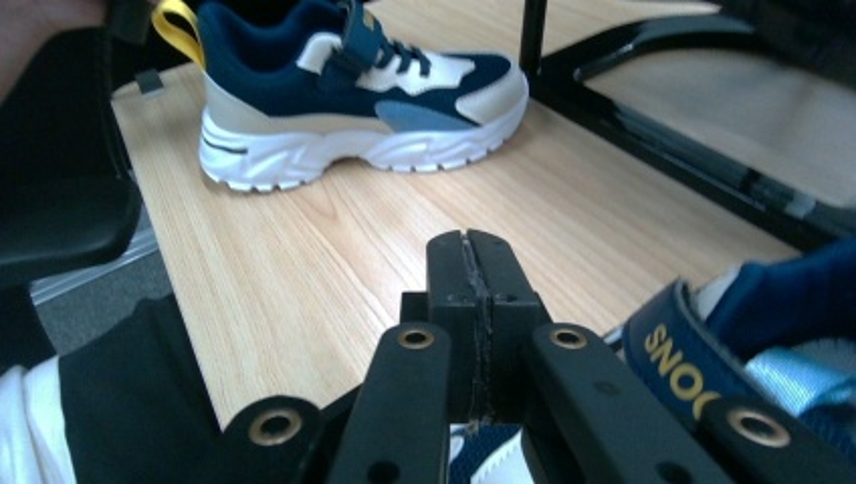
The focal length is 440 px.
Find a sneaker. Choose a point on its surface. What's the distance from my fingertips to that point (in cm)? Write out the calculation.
Where the fingertips would meet: pixel (461, 266), depth ≈ 11.2 cm
Sneaker: pixel (326, 93), depth ≈ 25.2 cm
Forward = object depth − fingertip depth = 25.2 − 11.2 = 14.0 cm
Right of the fingertips ≈ -6.7 cm
Down from the fingertips ≈ -9.1 cm
Total distance = √(forward² + right² + down²) = √(14.0² + (-6.7)² + (-9.1)²) = 18.0 cm
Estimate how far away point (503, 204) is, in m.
0.268
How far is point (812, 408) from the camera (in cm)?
12.5
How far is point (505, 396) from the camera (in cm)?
8.0
